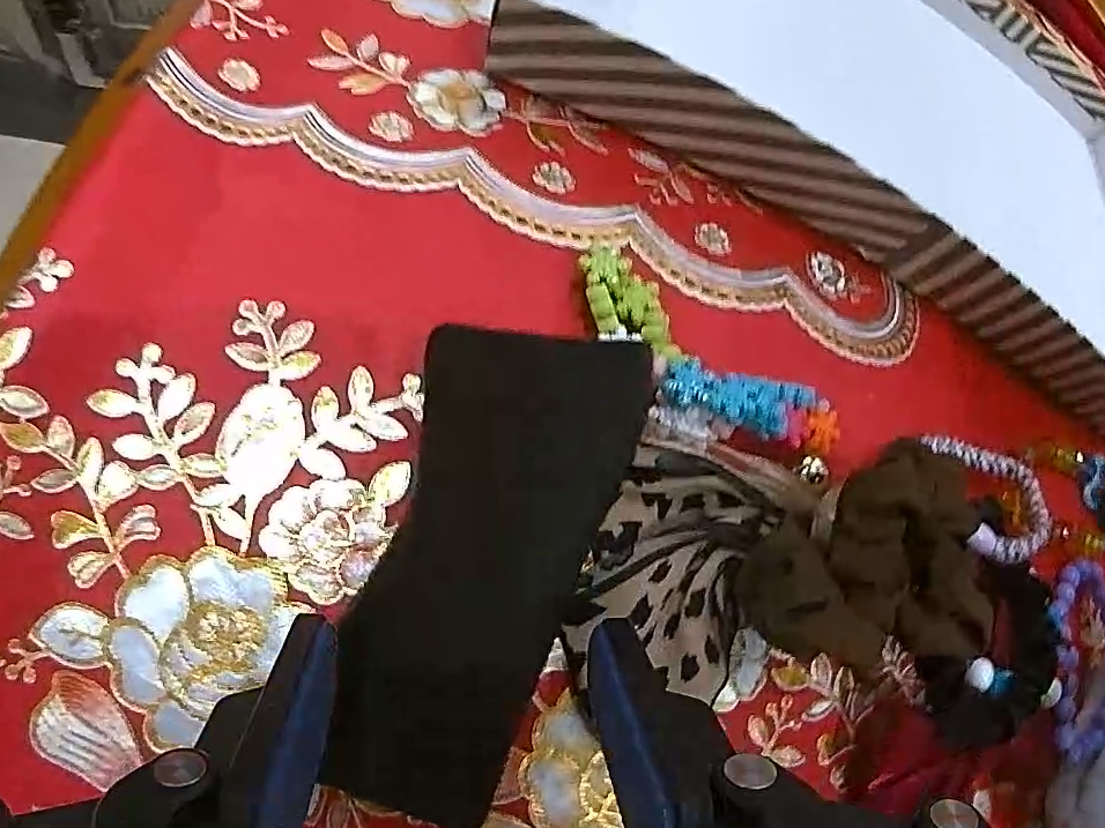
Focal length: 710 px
Told to pick the object farther left in the photo, which should the robot choose: the brown scrunchie at (872, 568) or the black headband?
[A] the brown scrunchie
[B] the black headband
=> B
Measuring horizontal pixel position from the image's left edge, is the black headband farther from that edge than the brown scrunchie at (872, 568)?
[A] yes
[B] no
=> B
